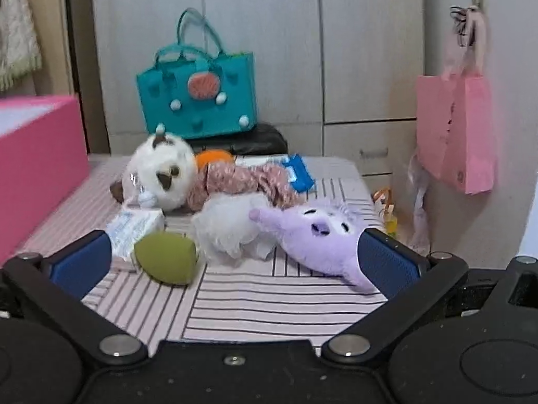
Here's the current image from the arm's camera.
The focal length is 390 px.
Which direction, right or left as seen by the camera, moves the white plush at (164, 174) horizontally farther from the purple plush at (317, 237)?
=> Left
Looking from the camera, where would a wedge on the purple plush at (317, 237) stop it from drifting sideways into the white fluffy puff, left or right?
=> Left
Which of the green sponge or the white plush at (164, 174) would a wiper moving upward from the image's bottom border reach sooner?
=> The green sponge
